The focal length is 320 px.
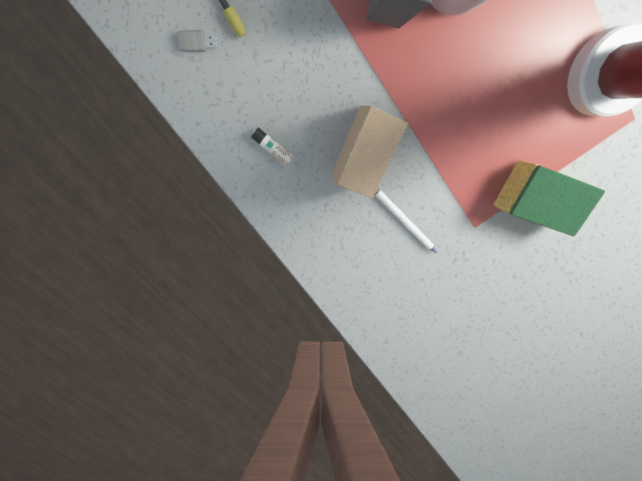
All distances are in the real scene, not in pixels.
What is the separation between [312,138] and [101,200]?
1.223 metres

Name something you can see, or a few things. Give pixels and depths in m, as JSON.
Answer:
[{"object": "box", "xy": [368, 150], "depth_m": 0.320}, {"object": "sponge", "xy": [548, 197], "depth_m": 0.369}, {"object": "battery", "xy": [271, 146], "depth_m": 0.357}, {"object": "plug", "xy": [196, 40], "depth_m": 0.319}, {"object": "pen", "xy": [404, 219], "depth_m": 0.406}]

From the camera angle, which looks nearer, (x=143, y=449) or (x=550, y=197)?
(x=550, y=197)

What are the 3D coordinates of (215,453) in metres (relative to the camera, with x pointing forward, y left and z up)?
(1.853, 0.619, -1.246)

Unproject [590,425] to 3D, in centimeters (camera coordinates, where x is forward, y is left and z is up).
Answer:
(59.9, -50.9, -35.0)

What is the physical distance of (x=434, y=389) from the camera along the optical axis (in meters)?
0.539

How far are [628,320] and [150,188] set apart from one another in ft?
4.614

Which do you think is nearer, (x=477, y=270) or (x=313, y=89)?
(x=313, y=89)

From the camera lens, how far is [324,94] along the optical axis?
352 millimetres

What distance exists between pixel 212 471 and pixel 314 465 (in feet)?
2.028

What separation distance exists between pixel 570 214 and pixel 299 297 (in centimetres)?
119.8

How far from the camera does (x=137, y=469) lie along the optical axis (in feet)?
6.135

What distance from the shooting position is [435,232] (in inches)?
16.75

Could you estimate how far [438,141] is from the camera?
1.237 feet

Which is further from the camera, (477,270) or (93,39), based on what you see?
(93,39)

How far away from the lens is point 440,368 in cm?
52.1

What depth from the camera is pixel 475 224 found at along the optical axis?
16.61 inches

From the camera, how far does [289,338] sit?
1558mm
